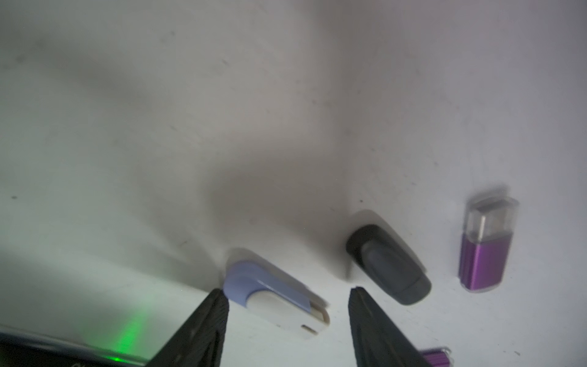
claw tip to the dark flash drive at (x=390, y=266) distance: 4.6 cm.
